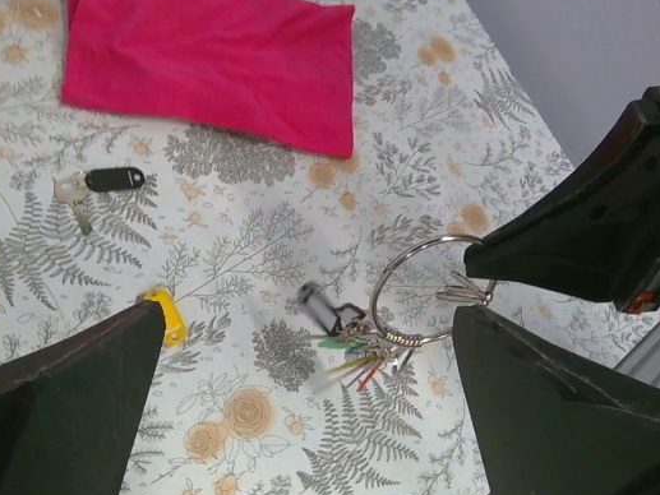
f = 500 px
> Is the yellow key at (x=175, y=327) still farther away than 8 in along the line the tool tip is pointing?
No
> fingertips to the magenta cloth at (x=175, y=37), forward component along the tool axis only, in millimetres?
386 mm
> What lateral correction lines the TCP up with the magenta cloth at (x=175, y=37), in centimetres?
Left by 13.4 cm
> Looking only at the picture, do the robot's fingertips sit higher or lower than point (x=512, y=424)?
Higher
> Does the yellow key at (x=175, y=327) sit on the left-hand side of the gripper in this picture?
Yes
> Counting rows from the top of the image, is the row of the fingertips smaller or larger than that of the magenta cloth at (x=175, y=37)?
Larger
